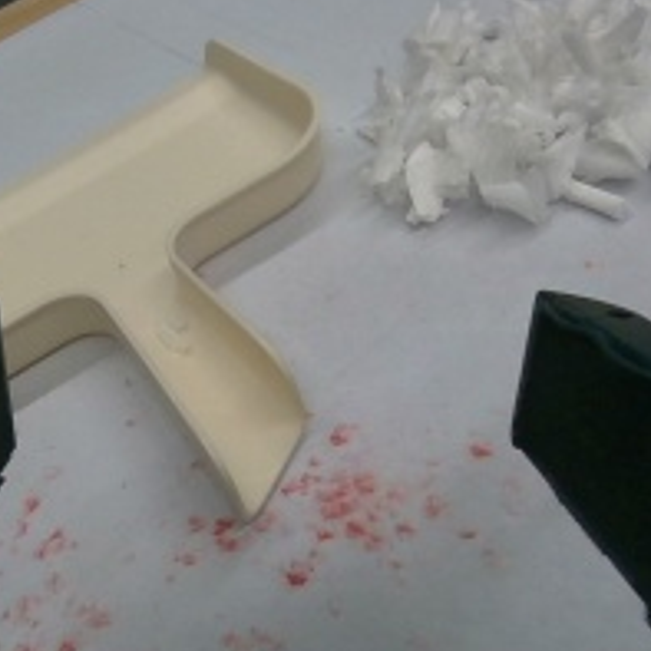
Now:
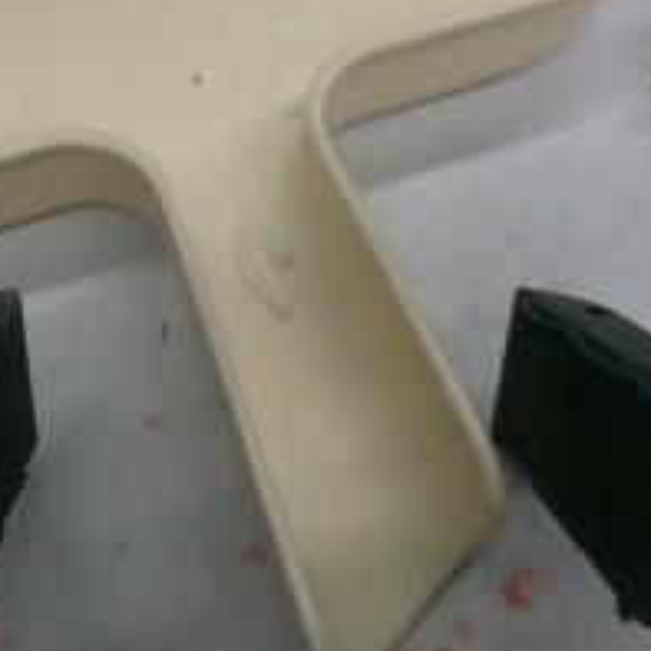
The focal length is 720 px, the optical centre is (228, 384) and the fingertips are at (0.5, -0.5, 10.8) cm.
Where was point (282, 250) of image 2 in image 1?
[179, 325]
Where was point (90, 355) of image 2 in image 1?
[87, 406]
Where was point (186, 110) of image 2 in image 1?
[118, 279]
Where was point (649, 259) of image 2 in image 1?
[377, 269]
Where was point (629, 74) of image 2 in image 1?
[349, 192]
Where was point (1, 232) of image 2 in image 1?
[36, 364]
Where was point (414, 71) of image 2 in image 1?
[225, 222]
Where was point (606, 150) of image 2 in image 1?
[344, 229]
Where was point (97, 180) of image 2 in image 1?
[78, 319]
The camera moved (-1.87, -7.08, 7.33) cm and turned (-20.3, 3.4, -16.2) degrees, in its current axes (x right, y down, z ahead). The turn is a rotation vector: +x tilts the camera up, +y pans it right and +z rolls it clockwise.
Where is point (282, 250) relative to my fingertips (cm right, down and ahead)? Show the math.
Same point in image 1: (179, 325)
Lens distortion: small
With the camera's turn undone = (179, 325) rotated by (20.3, -3.4, 16.2) degrees = (188, 31)
Parallax in y = 31 - 250 = -219 px
Pixels from centre = 31 - 384 = -353 px
Depth = (focal length · move down - pixels from centre · move ahead) / parallax = (720 · (-7.08) - (-353) · 7.33) / (-219) = (-5097.6 - (-2587.49)) / (-219) = -2510.11 / (-219) = 11.5 cm
Right of the camera = (x - centre x) · depth / focal length = (282 - 228) · 11.5 / 720 = 0.9 cm
Down from the camera = (y - centre y) · depth / focal length = (250 - 384) · 11.5 / 720 = -2.1 cm
From the fingertips = (right, down, depth) - fingertips = (0.9, -2.1, 11.5) - (0.5, -0.5, 10.8) = (0.4, -1.6, 0.7) cm
Between the fingers? maybe
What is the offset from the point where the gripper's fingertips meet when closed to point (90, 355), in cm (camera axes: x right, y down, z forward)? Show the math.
Same point in image 1: (87, 406)
Lens distortion: small
With the camera's turn undone = (87, 406) rotated by (20.3, -3.4, 16.2) degrees = (69, 93)
Parallax in y = 93 - 355 = -262 px
Pixels from centre = 93 - 384 = -291 px
Depth = (focal length · move down - pixels from centre · move ahead) / parallax = (720 · (-7.08) - (-291) · 7.33) / (-262) = (-5097.6 - (-2133.03)) / (-262) = -2964.57 / (-262) = 11.3 cm
Right of the camera = (x - centre x) · depth / focal length = (90 - 228) · 11.3 / 720 = -2.2 cm
Down from the camera = (y - centre y) · depth / focal length = (355 - 384) · 11.3 / 720 = -0.5 cm
From the fingertips = (right, down, depth) - fingertips = (-2.2, -0.5, 11.3) - (0.5, -0.5, 10.8) = (-2.7, 0.0, 0.5) cm
Between the fingers? maybe
